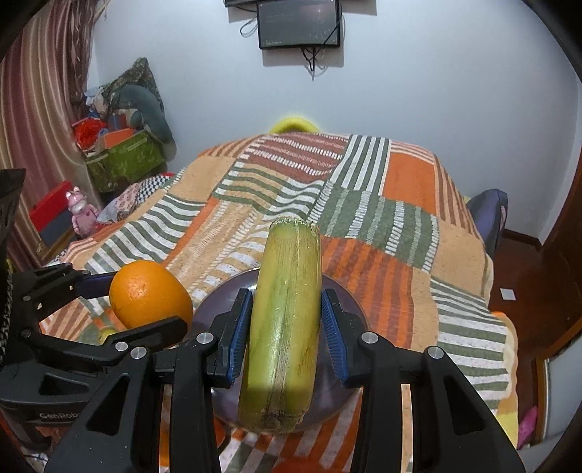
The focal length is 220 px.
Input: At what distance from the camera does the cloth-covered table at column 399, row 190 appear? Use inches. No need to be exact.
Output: 15
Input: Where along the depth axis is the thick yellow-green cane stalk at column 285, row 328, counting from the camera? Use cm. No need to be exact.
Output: 9
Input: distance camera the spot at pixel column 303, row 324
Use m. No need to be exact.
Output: 0.09
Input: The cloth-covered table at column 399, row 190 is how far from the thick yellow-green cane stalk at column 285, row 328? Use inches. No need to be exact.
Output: 15
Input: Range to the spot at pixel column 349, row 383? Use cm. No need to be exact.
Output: 6
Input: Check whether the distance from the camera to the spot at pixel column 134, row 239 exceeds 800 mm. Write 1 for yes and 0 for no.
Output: 0
